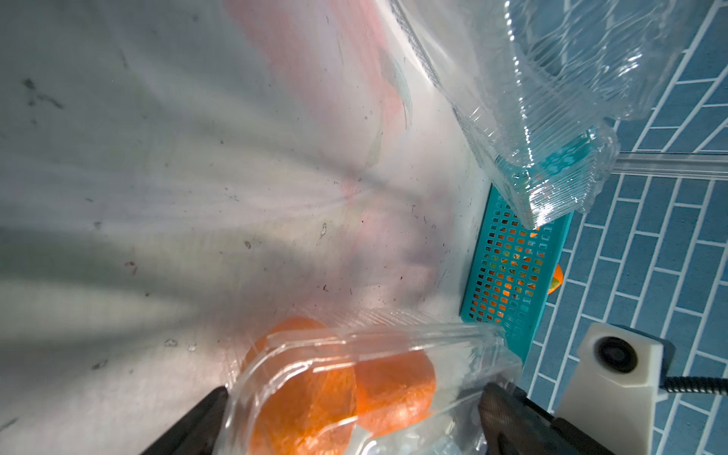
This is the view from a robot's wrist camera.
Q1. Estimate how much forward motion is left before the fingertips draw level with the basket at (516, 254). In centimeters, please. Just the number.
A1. 25.9

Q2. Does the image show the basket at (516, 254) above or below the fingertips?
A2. above

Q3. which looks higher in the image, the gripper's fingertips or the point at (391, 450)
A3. the gripper's fingertips

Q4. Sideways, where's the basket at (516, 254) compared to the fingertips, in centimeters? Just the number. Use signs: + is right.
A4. +23.3

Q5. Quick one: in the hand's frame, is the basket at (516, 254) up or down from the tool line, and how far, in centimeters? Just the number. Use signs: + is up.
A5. -9.5

